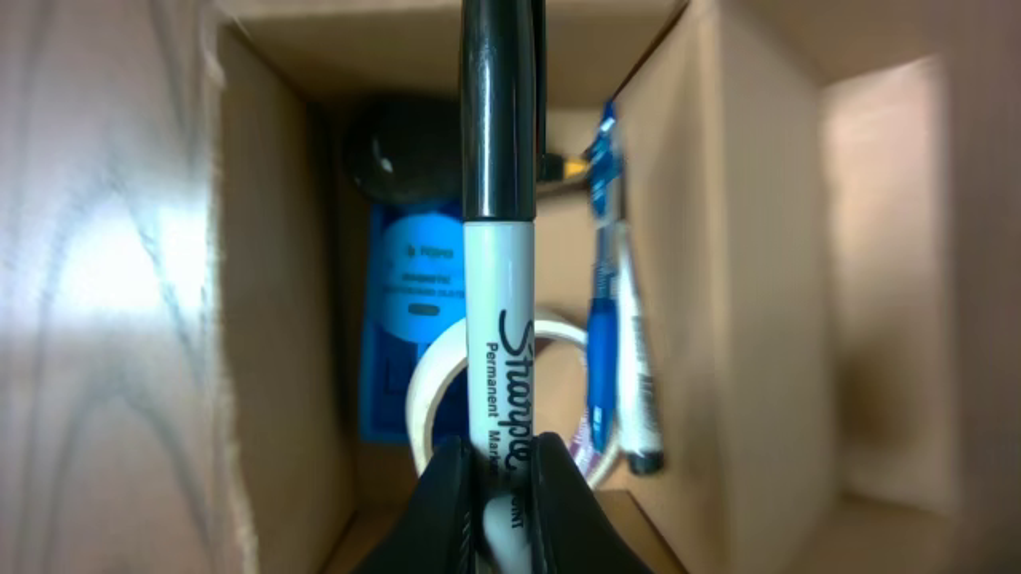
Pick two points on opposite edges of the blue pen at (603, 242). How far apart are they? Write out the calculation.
True size ≈ 14.8 cm
Edge pixels: (600, 452), (606, 104)
Apparent size = sqrt((606 - 600)^2 + (452 - 104)^2) = 348 px
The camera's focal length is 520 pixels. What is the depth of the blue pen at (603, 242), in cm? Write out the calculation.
Depth = focal length * true size / apparent size = 520 * 14.8 / 348 = 22.1 cm
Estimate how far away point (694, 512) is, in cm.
18.1
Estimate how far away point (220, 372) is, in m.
0.152
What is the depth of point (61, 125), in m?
0.236
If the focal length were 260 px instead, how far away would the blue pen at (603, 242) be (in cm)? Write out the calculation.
Depth = focal length * true size / apparent size = 260 * 14.8 / 348 = 11.1 cm
